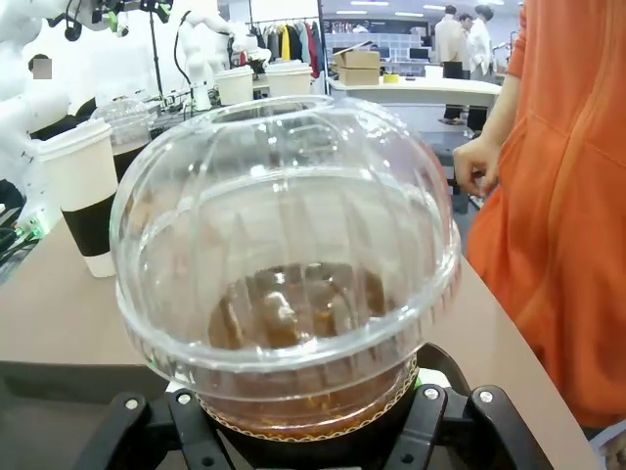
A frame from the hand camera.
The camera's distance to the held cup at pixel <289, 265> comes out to 76 mm.
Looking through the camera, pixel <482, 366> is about 229 mm away.
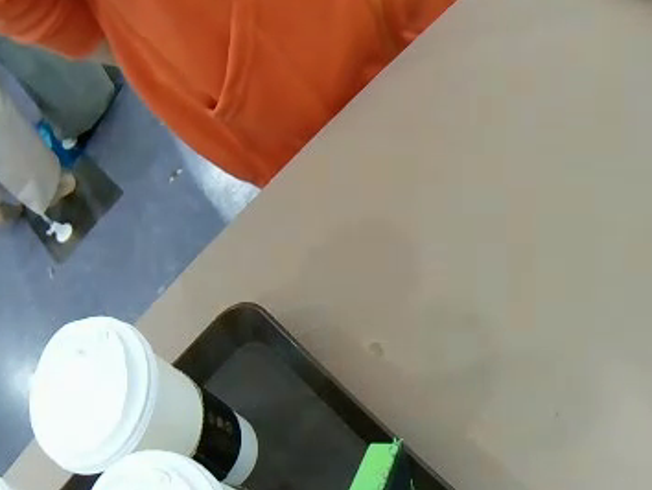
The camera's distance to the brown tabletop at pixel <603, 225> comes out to 470 mm.
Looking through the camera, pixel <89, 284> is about 1815 mm away.
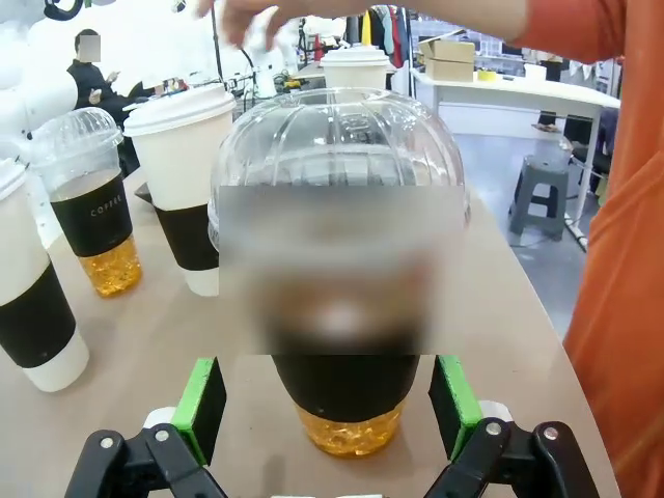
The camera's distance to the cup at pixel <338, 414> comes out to 150 mm.
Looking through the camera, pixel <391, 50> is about 3452 mm away.
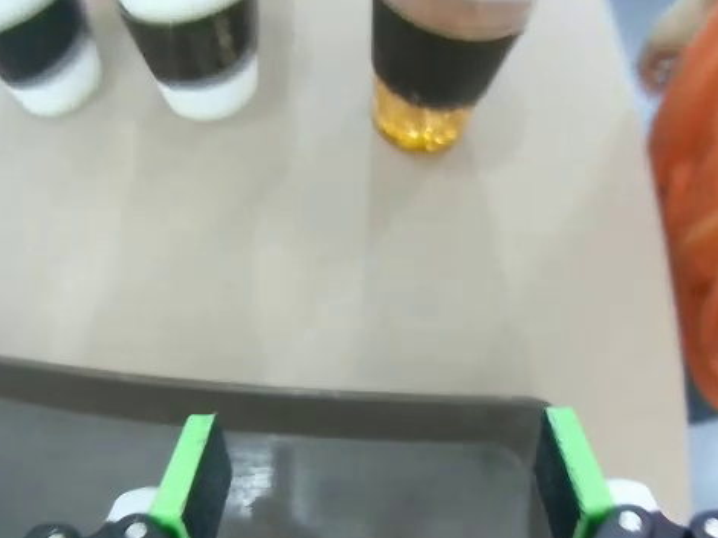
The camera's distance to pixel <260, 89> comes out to 328 mm.
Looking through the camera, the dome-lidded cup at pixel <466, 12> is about 197 mm away.
